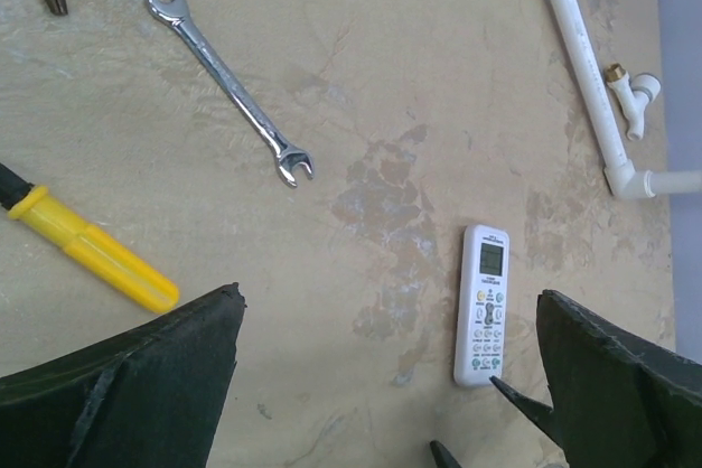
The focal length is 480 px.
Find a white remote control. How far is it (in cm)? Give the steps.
Position in the image: (483, 298)
Endpoints: (476, 386), (488, 227)
Span in pixels = √((488 − 476)² + (386 − 227)²) = 159 px
True span ≈ 13.0 cm
Distance from the camera = focal length × true span / span in pixels = 480 × 13.0 / 159 = 39.2 cm
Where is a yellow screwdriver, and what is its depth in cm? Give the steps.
Position in the image: (34, 207)
Endpoints: (42, 235), (63, 205)
Span in pixels = √((63 − 42)² + (235 − 205)²) = 37 px
True span ≈ 1.6 cm
Distance from the camera = focal length × true span / span in pixels = 480 × 1.6 / 37 = 20.8 cm
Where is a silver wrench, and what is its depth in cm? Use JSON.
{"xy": [172, 12], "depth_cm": 26.2}
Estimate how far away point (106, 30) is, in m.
0.24
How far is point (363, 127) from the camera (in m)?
0.35
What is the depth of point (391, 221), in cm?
36.3
